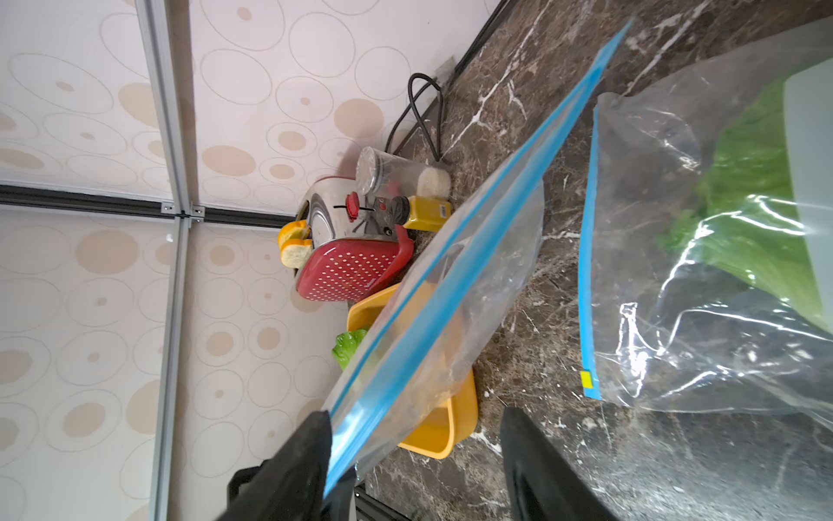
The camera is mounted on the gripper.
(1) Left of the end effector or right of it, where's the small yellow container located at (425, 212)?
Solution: Should be right.
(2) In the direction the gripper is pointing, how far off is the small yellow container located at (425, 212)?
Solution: 15.4 in more.
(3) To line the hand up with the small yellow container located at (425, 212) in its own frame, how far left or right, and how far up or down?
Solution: Move the gripper 0.5 in to the right and 2.3 in down.
